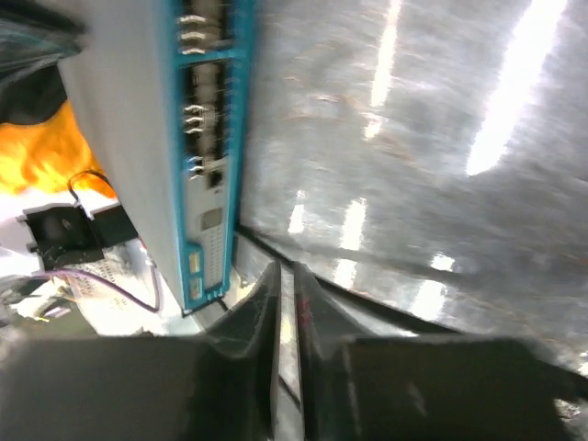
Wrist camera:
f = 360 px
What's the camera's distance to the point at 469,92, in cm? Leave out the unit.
10.0
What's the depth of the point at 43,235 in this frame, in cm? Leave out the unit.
46.8
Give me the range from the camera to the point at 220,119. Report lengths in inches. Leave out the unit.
7.1
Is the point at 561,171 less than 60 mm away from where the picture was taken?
nope
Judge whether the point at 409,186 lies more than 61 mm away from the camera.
yep
